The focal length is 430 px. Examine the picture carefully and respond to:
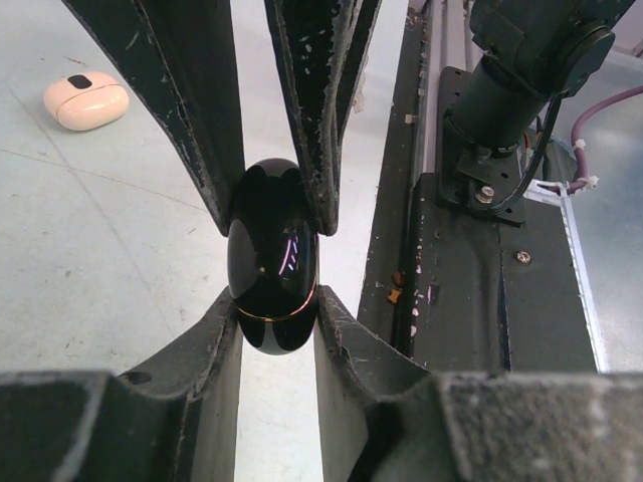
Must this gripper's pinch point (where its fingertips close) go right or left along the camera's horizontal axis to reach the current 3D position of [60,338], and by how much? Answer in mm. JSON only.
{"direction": "left", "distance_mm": 120}

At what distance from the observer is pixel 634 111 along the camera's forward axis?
1.666 feet

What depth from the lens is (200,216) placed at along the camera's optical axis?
280 millimetres

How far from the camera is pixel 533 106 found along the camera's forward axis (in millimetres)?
338

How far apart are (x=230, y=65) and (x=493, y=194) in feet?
0.88

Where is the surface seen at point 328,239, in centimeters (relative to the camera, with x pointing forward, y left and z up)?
(29.5, -0.4, 0.1)

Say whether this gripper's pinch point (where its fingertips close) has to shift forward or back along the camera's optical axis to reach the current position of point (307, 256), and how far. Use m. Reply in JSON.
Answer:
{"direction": "back", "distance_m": 0.036}

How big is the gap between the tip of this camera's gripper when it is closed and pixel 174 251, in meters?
0.14

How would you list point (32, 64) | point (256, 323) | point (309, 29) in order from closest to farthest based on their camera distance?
point (309, 29) < point (256, 323) < point (32, 64)

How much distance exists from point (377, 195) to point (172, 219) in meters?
0.15

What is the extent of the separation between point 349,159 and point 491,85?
121mm

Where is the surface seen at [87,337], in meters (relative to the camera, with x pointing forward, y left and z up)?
(0.215, 0.122, -0.051)

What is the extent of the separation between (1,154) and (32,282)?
10.6cm

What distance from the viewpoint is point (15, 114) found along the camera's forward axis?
0.958 ft

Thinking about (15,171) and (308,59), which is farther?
(15,171)

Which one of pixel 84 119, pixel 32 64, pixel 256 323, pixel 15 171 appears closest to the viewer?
pixel 256 323

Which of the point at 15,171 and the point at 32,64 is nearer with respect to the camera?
the point at 15,171

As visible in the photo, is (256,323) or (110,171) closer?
(256,323)

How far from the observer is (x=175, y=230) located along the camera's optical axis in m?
0.27

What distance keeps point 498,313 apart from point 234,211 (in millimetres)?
226

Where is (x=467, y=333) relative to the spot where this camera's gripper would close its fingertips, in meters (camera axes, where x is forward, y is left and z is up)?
(0.126, -0.104, -0.040)

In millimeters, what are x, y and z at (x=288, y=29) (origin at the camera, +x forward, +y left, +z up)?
(81, 6, 40)

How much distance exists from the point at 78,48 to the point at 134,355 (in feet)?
0.93

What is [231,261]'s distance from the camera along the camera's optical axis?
0.11 m

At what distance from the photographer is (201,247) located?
266 mm

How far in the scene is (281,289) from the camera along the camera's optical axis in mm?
106

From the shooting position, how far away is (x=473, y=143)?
0.37 meters
